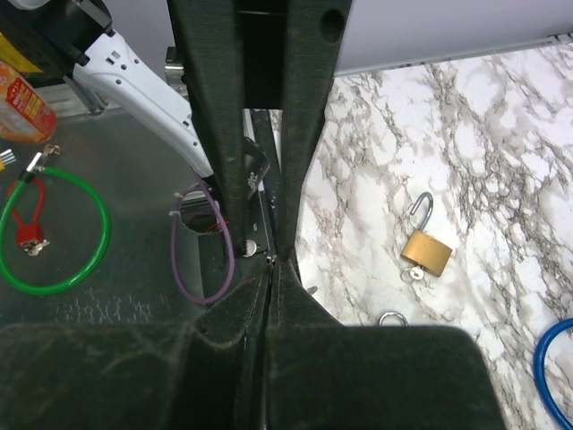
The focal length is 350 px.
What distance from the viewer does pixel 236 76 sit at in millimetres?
113

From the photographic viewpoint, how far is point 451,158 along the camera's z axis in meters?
0.634

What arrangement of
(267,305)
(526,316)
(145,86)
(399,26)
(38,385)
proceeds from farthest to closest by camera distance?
(399,26) > (526,316) > (145,86) > (267,305) > (38,385)

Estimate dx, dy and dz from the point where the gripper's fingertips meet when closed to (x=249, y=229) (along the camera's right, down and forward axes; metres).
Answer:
(-0.060, 0.002, 0.442)

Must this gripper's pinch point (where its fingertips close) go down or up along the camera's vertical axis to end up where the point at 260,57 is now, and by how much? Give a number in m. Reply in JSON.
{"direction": "up", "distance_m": 0.088}

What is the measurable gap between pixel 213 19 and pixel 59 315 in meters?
0.589

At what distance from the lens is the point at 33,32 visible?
1.110 feet

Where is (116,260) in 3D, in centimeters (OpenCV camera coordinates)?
(-28.2, 7.1, 57.3)

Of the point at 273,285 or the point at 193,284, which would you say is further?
the point at 193,284

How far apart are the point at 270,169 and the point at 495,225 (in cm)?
39.4

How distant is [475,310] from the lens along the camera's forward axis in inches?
20.92

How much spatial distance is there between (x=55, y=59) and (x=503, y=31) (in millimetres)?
842

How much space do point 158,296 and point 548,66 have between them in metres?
0.869

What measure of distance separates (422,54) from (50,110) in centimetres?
76.3

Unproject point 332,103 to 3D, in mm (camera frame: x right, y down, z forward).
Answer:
(86, -222, 687)

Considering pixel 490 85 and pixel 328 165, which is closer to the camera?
pixel 328 165

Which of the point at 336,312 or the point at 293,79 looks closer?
the point at 293,79

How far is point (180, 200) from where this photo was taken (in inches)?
23.96

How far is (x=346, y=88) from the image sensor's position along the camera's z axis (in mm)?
701

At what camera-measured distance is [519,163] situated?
626mm

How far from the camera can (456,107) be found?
67.6 centimetres

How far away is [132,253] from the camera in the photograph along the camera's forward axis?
1.892ft

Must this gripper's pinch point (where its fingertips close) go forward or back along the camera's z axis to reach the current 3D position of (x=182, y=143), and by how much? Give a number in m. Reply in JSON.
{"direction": "forward", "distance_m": 0.290}

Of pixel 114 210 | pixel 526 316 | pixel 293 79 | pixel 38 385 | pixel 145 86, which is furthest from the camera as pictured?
pixel 114 210

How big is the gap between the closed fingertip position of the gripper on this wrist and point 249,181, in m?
0.360

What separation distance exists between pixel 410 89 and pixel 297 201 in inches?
26.20

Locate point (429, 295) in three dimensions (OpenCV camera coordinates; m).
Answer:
(0.217, 0.121, 0.542)
